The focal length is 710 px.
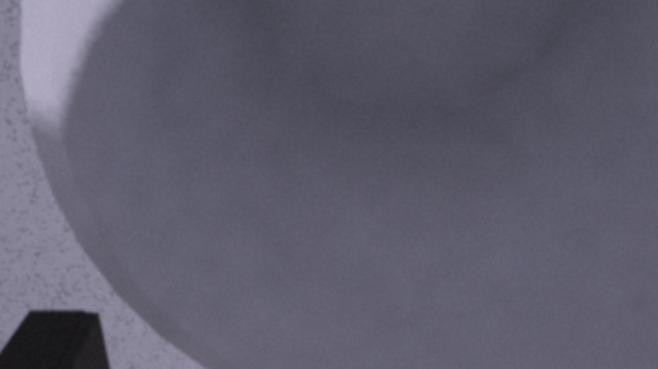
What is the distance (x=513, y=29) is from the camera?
0.506 feet

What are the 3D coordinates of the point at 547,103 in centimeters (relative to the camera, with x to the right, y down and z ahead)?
(4.3, -1.6, 14.1)

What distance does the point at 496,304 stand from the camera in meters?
0.102

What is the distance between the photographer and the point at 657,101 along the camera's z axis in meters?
0.107

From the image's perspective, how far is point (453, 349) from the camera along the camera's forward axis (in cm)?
9.6

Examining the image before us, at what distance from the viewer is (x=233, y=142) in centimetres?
11.8

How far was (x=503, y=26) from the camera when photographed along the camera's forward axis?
0.154 m

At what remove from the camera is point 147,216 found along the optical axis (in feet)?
0.284

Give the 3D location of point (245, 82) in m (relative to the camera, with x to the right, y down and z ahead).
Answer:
(-0.016, -0.019, 0.135)

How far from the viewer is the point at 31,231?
0.643 feet
